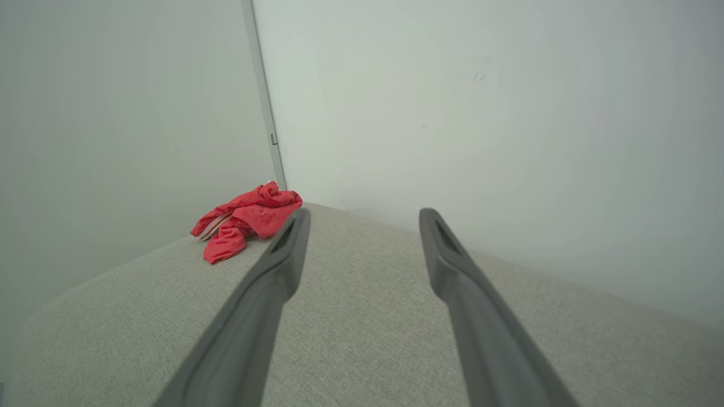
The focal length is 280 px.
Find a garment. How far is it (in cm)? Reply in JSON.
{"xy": [257, 211], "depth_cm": 46.4}
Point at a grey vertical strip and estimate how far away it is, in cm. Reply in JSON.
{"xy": [262, 99], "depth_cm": 85.4}
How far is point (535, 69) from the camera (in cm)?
42.8
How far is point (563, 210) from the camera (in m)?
0.465
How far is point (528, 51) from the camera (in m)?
0.426
